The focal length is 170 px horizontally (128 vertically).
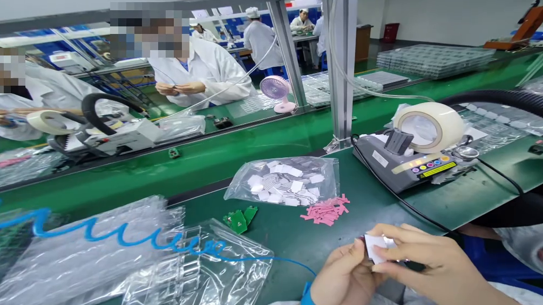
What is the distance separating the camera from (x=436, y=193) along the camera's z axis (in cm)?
32.3

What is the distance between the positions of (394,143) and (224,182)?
48.6 centimetres

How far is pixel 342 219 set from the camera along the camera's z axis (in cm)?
35.4

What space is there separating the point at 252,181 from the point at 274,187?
0.270 ft

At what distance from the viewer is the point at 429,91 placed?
762 mm

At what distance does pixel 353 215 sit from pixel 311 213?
0.095m

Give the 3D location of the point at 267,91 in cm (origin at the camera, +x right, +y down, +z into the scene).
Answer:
(-0.9, -33.6, 73.8)

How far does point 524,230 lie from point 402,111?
67.0cm

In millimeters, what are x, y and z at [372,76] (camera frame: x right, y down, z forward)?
(591, -610, 889)

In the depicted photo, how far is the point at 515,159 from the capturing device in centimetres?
30.5

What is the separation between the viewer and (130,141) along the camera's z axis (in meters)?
0.825

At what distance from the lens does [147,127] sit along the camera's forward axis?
81.7 centimetres

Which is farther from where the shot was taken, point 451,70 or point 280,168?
point 451,70

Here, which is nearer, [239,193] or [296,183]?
[296,183]

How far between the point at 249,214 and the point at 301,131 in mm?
600

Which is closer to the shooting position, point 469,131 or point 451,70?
point 469,131

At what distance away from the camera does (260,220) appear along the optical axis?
422 mm

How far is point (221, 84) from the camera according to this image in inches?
39.68

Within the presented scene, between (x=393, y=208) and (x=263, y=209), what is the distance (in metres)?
0.311

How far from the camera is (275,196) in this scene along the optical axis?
17.66 inches

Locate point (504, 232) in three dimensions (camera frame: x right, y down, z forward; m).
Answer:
(0.779, 0.371, 0.393)
